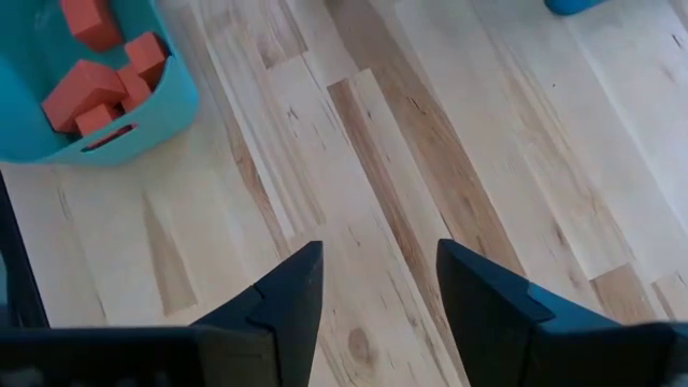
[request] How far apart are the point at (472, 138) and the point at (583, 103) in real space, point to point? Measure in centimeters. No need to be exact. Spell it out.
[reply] ten centimetres
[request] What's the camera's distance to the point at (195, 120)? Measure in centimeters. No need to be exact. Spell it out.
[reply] thirty-three centimetres
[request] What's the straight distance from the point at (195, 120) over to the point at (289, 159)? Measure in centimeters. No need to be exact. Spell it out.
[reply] ten centimetres
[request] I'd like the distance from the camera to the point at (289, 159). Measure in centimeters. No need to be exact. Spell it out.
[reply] thirty-two centimetres
